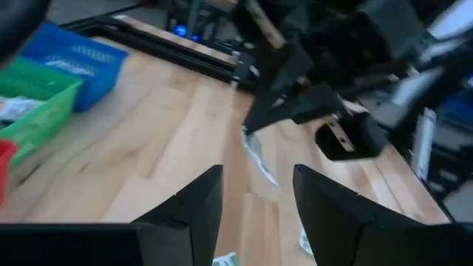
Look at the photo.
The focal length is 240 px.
[request] I need to line up with the green bin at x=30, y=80. How far sideways?
[reply] 24.2 centimeters left
[request] Would the gripper still be short of the green bin after advancing 27 centimeters in the direction it points? (yes/no)
[reply] no
